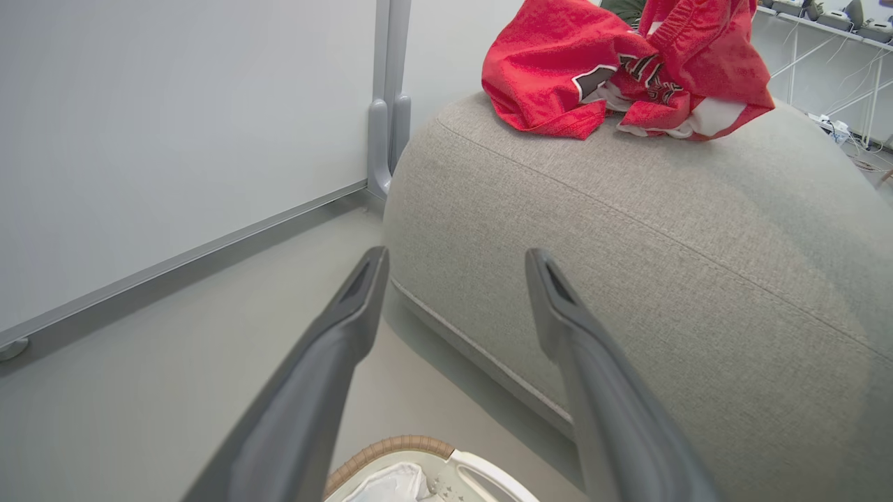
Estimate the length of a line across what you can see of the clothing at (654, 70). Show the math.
Real size: about 24.7 cm
Edge pixels: (482, 70), (767, 70)
Size in the image = 767 - 482 = 285 px
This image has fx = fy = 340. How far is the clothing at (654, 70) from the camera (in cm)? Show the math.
Depth = focal length * real size / size in the image = 340 * 24.7 / 285 = 29.5 cm
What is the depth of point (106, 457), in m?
0.330
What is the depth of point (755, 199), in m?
0.273
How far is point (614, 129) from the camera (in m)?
0.331
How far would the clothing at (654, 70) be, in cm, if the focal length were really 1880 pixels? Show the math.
Depth = focal length * real size / size in the image = 1880 * 24.7 / 285 = 162.9 cm
